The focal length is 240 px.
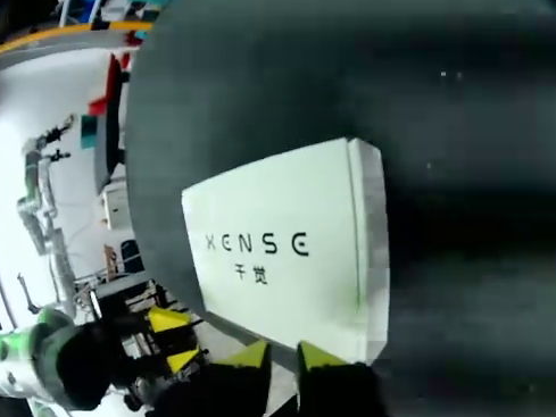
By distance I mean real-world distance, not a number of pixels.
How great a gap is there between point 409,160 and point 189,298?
0.42 m

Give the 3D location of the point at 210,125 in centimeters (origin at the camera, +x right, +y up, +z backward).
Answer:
(-8.1, 10.5, -27.5)

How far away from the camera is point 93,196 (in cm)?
229.0

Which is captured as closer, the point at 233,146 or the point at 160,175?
the point at 233,146

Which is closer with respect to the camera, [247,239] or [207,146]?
[247,239]

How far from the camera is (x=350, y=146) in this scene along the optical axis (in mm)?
119

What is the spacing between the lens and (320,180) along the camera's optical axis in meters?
0.13

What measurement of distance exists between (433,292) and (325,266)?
0.260 ft

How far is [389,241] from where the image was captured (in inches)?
5.89

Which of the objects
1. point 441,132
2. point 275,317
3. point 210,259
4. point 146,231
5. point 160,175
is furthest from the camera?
point 146,231

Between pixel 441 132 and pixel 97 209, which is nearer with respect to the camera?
pixel 441 132

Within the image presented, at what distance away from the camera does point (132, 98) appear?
553mm

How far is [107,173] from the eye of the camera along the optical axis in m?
1.02

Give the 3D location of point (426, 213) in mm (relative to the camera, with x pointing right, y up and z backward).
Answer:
(93, 1, -129)

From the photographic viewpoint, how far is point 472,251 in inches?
4.28

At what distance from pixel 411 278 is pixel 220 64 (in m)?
0.30

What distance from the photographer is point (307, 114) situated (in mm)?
181

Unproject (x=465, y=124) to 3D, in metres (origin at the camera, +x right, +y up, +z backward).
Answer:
(0.110, 0.057, -0.103)

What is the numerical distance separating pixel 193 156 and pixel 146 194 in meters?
0.27

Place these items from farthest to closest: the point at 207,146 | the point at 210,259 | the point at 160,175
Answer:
1. the point at 160,175
2. the point at 207,146
3. the point at 210,259

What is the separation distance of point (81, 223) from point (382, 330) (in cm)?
320.8

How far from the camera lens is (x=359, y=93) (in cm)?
14.8

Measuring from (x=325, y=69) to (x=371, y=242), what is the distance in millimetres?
135
